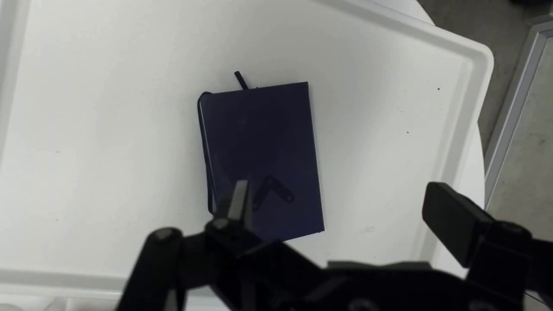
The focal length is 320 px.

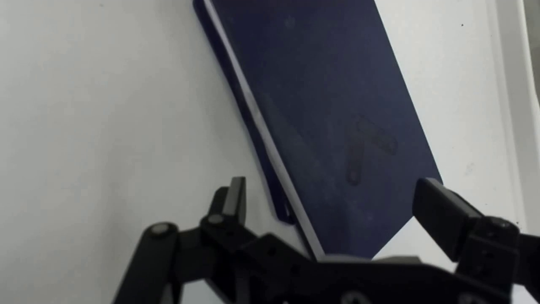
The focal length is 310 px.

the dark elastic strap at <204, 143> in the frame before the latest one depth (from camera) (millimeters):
393
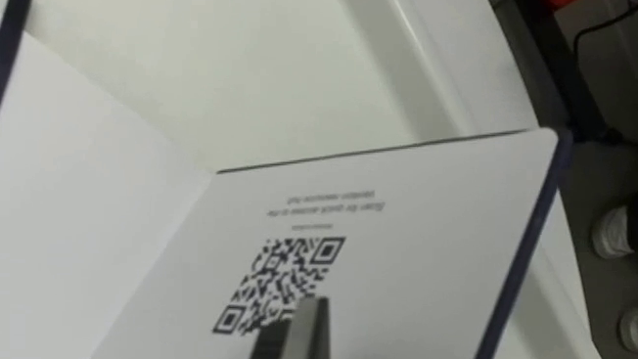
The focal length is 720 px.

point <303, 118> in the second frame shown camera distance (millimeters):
198
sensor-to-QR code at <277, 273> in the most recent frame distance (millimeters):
203
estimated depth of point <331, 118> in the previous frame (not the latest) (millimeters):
210
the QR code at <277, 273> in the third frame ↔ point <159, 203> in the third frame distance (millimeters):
74
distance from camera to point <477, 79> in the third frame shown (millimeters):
375
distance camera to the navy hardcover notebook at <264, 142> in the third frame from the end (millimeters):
412
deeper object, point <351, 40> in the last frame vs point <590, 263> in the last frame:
point <590, 263> in the last frame
